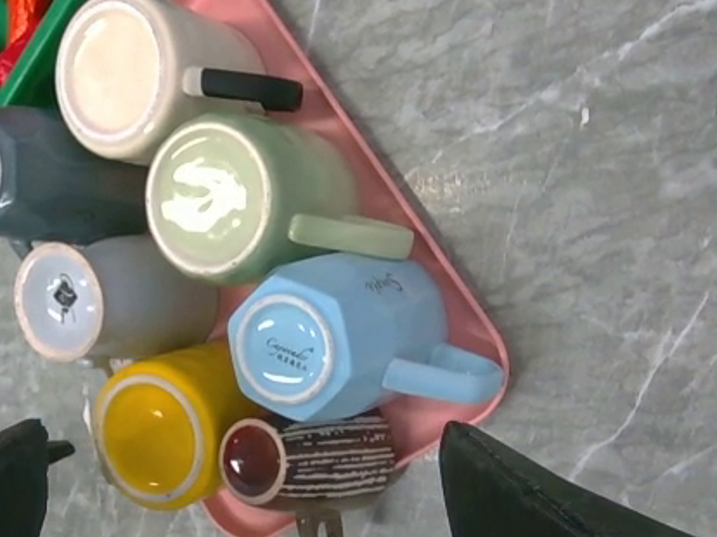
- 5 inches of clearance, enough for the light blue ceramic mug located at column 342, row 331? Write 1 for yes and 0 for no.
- 1
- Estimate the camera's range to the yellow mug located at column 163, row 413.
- Around 14.1 inches
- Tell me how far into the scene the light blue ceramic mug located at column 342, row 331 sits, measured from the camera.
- Around 10.9 inches
